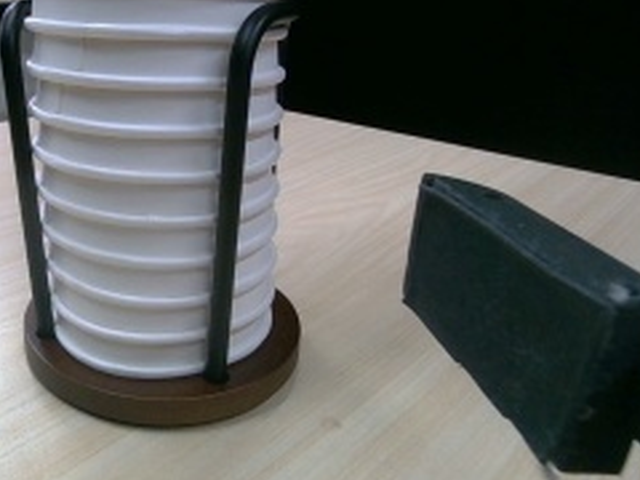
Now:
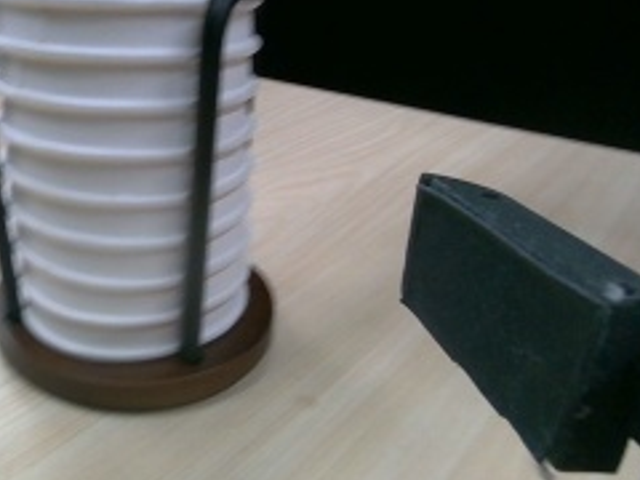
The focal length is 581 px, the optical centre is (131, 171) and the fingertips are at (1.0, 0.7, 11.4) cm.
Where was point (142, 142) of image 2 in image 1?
[172, 165]
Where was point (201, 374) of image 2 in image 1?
[227, 393]
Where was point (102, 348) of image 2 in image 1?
[130, 364]
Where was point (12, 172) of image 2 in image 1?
[46, 192]
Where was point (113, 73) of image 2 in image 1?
[146, 99]
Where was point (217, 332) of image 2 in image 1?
[243, 352]
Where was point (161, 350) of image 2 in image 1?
[188, 368]
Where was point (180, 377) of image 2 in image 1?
[206, 394]
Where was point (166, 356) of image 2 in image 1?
[193, 374]
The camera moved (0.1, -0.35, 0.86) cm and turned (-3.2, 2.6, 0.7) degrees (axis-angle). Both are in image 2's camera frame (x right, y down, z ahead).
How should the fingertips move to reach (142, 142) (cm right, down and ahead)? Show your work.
Same point in image 1: (172, 165)
Lens distortion: small
Corrected for the turn = (172, 165) rotated by (3.2, -2.6, -0.7) degrees = (145, 132)
Disparity in y = 132 - 142 = -10 px
Pixels from centre = 132 - 171 = -39 px
Depth = (focal length × move down - pixels from centre × move ahead) / disparity = (581 × (-0.35) - (-39) × 0.86) / (-10) = (-203.35 - (-33.54)) / (-10) = -169.81 / (-10) = 17.0 cm
Right of the camera = (x - centre x) × depth / focal length = (142 - 131) × 17.0 / 581 = 0.3 cm
Down from the camera = (y - centre y) × depth / focal length = (142 - 171) × 17.0 / 581 = -0.8 cm
Offset = (right, down, depth) - fingertips = (0.3, -0.8, 17.0) - (1.0, 0.7, 11.4) = (-0.7, -1.5, 5.6) cm
Would the fingertips close on that exact spot? no
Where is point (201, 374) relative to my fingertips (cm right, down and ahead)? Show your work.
Same point in image 1: (227, 393)
Lens distortion: small
Corrected for the turn = (227, 393) rotated by (3.2, -2.6, -0.7) degrees = (201, 354)
Disparity in y = 354 - 374 = -20 px
Pixels from centre = 354 - 171 = 183 px
Depth = (focal length × move down - pixels from centre × move ahead) / disparity = (581 × (-0.35) - 183 × 0.86) / (-20) = (-203.35 - 157.38) / (-20) = -360.73 / (-20) = 18.0 cm
Right of the camera = (x - centre x) × depth / focal length = (201 - 131) × 18.0 / 581 = 2.2 cm
Down from the camera = (y - centre y) × depth / focal length = (374 - 171) × 18.0 / 581 = 6.3 cm
Offset = (right, down, depth) - fingertips = (2.2, 6.3, 18.0) - (1.0, 0.7, 11.4) = (1.2, 5.6, 6.6) cm
Would the fingertips close on that exact spot? no
